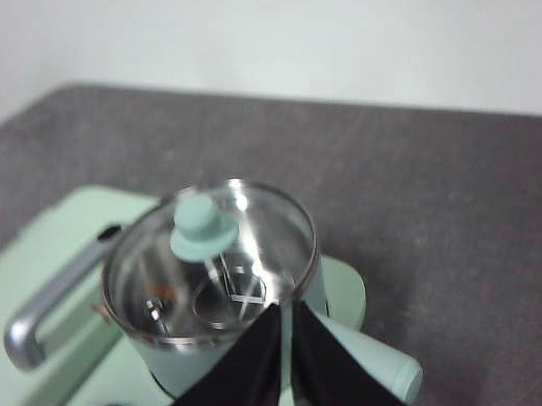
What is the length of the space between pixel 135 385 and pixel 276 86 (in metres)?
0.578

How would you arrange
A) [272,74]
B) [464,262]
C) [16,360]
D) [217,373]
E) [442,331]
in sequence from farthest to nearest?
[272,74] > [464,262] > [442,331] > [16,360] > [217,373]

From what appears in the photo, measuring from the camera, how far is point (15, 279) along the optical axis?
0.446 metres

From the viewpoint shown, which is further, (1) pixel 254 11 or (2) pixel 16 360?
(1) pixel 254 11

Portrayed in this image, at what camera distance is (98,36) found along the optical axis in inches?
36.50

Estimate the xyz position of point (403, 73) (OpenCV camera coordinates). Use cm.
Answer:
(19.8, -19.5, 70.6)

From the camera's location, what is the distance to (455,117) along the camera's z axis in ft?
2.256

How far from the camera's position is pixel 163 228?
0.400 m

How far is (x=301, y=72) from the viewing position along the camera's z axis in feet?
2.573

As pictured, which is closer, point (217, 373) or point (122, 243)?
point (217, 373)

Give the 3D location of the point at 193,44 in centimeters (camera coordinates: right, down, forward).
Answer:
(-13.7, -28.0, 84.5)

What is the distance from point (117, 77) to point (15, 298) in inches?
25.63

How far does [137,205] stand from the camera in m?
0.504

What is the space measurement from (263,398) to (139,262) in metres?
0.312

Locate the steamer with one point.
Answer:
[214, 260]

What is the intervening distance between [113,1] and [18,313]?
67.5 centimetres

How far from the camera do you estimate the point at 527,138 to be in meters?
0.616

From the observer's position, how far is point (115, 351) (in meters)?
0.404
